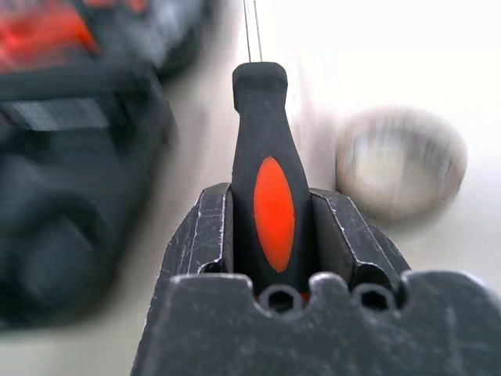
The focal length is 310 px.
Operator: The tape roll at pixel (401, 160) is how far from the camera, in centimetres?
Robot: 13.4 cm.
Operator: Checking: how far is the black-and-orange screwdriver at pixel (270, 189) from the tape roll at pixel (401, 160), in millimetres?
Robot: My estimate is 80 mm.
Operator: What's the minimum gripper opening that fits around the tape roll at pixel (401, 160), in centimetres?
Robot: 5.2 cm, roughly.
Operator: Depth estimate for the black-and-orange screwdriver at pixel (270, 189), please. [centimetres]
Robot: 8.2 cm from the camera.
